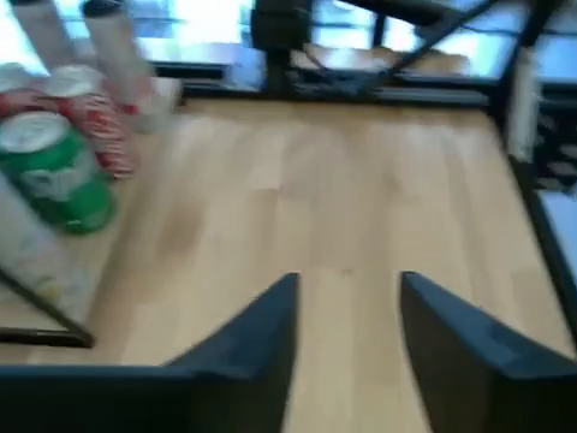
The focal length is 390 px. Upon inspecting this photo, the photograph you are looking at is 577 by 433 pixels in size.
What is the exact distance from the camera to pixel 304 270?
1.503ft

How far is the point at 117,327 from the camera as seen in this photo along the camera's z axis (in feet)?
1.380

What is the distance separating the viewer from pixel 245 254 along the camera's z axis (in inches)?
18.61

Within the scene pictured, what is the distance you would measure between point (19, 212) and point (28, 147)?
0.074 m

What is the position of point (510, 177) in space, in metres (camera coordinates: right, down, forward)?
(0.322, -0.057, 0.545)

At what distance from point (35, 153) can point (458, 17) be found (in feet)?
1.744

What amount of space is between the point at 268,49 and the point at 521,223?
1.428 feet

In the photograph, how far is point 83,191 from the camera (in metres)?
0.393

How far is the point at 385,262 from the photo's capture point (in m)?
0.462

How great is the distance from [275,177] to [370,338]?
0.254 metres

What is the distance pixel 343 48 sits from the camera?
0.737 meters

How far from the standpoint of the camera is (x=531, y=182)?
21.09 inches

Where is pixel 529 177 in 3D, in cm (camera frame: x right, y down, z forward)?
(34.9, -5.7, 54.2)

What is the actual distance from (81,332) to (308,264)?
0.800 feet

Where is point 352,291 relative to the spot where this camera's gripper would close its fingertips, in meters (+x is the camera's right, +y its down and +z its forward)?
(0.058, 0.066, 0.332)

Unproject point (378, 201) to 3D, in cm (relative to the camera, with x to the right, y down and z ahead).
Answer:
(12.1, -2.0, 51.9)

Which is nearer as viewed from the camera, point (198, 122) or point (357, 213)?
point (357, 213)

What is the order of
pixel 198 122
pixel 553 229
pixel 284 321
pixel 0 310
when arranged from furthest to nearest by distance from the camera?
pixel 198 122
pixel 553 229
pixel 0 310
pixel 284 321

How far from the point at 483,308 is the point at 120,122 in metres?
0.457

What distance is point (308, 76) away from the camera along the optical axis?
658 mm

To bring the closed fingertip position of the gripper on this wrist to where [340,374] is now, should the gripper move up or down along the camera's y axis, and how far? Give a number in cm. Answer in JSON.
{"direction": "down", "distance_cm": 13.9}

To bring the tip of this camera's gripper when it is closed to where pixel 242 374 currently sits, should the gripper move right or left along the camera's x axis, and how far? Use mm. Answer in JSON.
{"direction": "left", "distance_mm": 23}

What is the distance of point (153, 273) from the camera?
0.459 meters

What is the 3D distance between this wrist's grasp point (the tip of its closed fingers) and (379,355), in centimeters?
32.3

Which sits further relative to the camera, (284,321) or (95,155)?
(95,155)

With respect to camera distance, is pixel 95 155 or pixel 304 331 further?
pixel 95 155

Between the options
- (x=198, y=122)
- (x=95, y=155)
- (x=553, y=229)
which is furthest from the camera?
(x=198, y=122)
